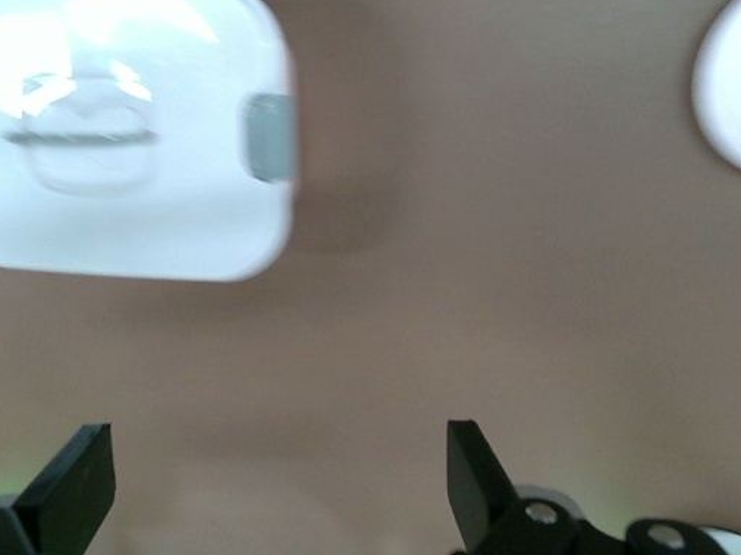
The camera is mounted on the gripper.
Compute the lateral displacement of the box at 100,122 from the center of the fingertips.
Options: 167 millimeters to the left | 167 millimeters to the right
167 millimeters to the left
How far to go forward till I'm level with the box at 100,122?
Options: 325 millimeters | 661 millimeters
325 millimeters
Find how much the box at 100,122 is above or below the end effector axis, per the wrist camera.
Options: 110 millimeters down | 110 millimeters up
110 millimeters up
